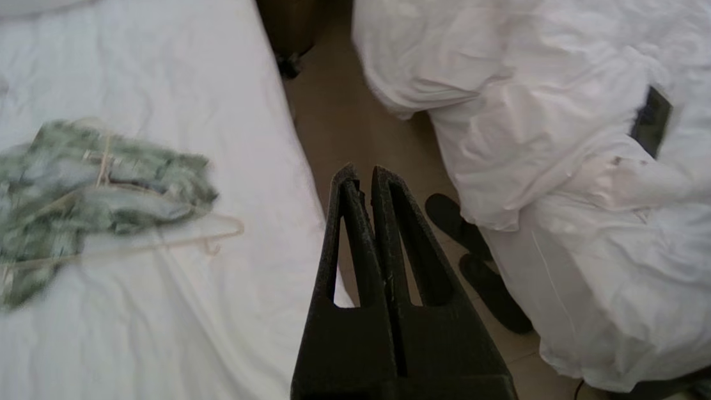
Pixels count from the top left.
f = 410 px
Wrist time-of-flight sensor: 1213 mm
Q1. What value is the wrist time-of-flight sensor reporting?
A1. 1213 mm

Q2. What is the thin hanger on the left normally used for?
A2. Hanging up clothes

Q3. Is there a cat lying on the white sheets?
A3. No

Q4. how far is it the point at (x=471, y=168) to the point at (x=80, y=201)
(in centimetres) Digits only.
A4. 72.9

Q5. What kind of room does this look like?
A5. A bedroom or hotel room

